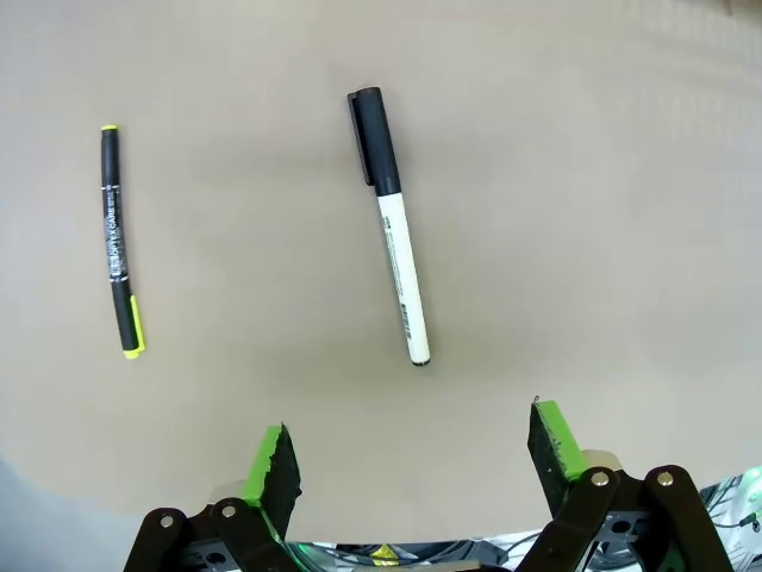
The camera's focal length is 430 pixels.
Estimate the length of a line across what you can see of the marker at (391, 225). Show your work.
Physical span ≈ 13.8 cm
Opposite edges: (363, 90), (421, 365)
Apparent span = √((421 − 363)² + (365 − 90)²) = 281 px
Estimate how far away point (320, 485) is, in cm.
25.3
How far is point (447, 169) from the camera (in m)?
0.200
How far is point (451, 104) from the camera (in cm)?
19.1
